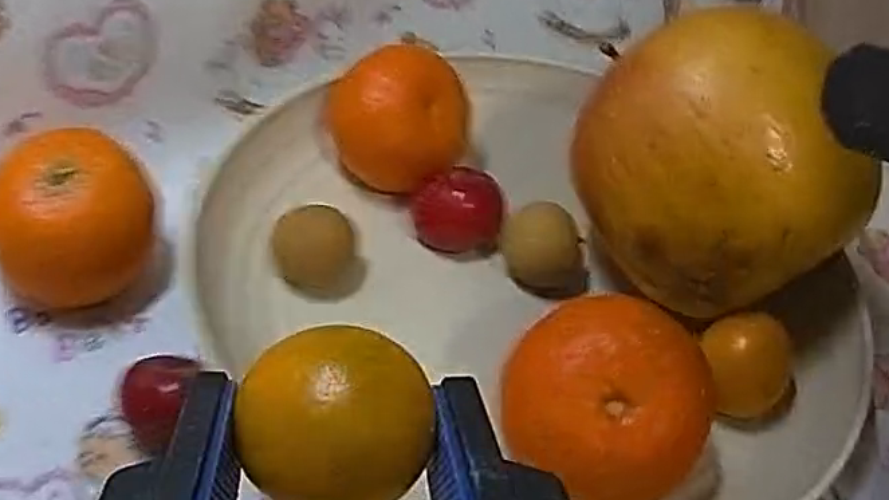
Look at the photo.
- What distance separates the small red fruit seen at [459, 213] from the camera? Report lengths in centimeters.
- 23.4cm
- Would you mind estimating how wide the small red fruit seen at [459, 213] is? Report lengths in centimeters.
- 2.7cm
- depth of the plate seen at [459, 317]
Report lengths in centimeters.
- 22.5cm
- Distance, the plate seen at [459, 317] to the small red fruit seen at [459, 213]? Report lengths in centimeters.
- 3.0cm
